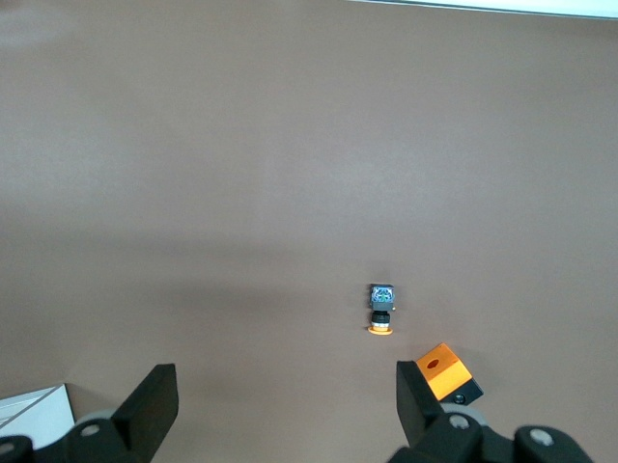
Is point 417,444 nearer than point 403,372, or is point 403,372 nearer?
point 417,444

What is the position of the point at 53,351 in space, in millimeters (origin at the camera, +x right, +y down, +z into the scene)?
(-440, 203, 631)

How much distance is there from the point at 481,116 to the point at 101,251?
0.65 m

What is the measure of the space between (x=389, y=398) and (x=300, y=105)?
505 mm

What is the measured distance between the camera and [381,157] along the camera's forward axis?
23.43 inches

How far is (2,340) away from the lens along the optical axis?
631mm

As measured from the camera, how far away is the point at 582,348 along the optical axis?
24.06 inches

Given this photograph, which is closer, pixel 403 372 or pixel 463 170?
pixel 403 372

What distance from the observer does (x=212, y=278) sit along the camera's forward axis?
2.021 feet

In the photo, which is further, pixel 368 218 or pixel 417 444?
pixel 368 218

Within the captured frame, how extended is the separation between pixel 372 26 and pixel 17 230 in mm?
666

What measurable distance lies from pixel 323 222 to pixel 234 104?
236 mm

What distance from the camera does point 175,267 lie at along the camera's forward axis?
0.62 m

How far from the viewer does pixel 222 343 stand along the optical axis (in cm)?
62.4

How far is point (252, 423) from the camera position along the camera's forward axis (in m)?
0.64

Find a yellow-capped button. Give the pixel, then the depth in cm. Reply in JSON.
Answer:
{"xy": [383, 309], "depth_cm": 58.7}

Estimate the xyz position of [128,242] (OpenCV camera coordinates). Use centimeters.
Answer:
(-30.2, 1.6, 61.5)

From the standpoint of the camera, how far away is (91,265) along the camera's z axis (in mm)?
619
